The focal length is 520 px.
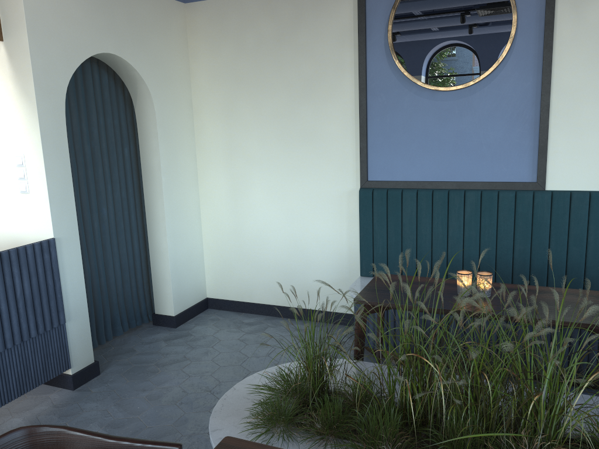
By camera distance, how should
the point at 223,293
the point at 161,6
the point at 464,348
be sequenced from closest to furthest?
the point at 464,348 → the point at 161,6 → the point at 223,293

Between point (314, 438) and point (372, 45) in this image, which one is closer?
point (314, 438)

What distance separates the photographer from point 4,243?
340 cm

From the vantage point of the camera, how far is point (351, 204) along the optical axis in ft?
13.4

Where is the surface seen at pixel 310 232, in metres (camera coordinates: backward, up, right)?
(-4.29, -0.07, 0.09)

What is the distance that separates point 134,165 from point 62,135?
1037 millimetres

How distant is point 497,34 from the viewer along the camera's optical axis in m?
3.46

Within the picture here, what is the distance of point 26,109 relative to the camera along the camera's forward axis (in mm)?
3100

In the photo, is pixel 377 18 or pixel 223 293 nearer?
pixel 377 18

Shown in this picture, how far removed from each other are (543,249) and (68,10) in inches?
137

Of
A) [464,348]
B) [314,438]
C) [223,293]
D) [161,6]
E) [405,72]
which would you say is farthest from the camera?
[223,293]

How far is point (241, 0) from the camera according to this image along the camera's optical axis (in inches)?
163

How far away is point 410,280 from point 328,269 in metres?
1.38

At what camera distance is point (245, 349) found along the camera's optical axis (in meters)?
3.91

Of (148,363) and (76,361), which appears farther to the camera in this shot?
(148,363)

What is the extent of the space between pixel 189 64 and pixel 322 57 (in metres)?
1.20

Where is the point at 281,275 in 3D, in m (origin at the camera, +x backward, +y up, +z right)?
(-4.48, -0.44, -0.16)

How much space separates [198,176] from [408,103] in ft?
6.37

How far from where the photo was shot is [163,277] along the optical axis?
435cm

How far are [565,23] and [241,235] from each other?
9.47 ft

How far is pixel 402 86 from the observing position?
3.77 m

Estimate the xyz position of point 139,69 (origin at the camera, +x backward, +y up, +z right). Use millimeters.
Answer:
(-3863, 1152, -1191)

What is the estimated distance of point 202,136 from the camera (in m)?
4.52
